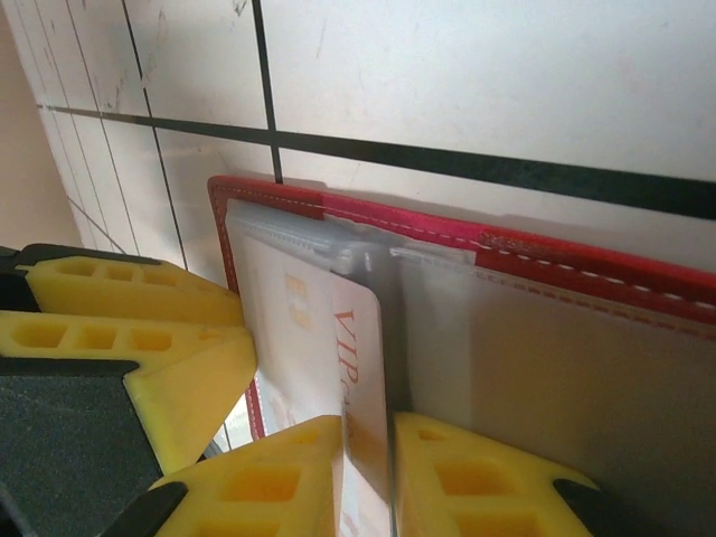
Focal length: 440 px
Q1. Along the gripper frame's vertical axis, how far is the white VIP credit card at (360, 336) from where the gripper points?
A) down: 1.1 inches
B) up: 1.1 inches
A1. B)

